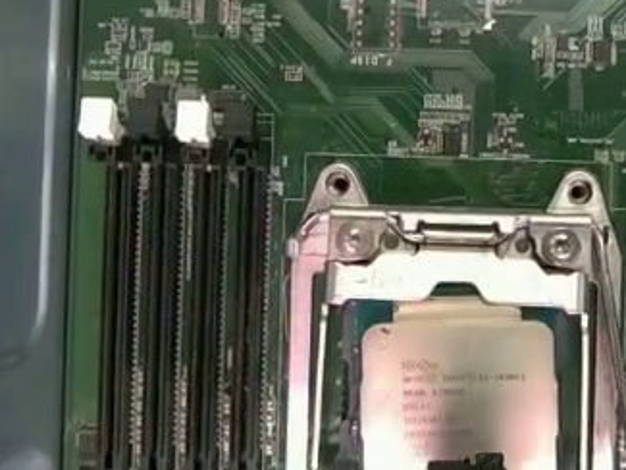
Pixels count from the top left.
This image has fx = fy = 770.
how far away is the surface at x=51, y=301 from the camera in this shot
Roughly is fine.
approx. 7in
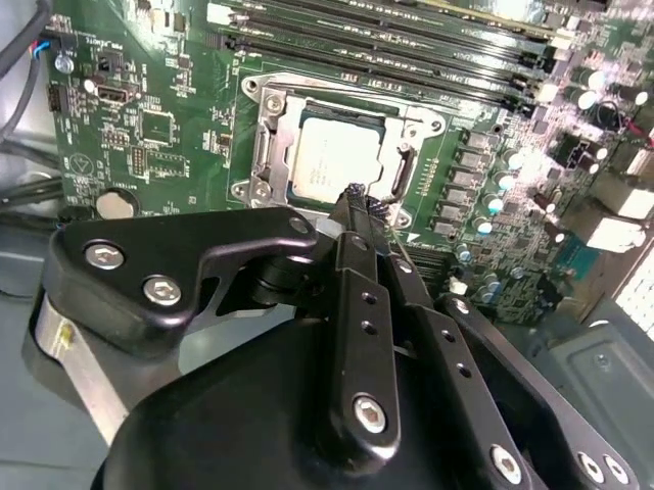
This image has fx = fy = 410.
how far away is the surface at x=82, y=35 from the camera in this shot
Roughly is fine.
approx. 7in
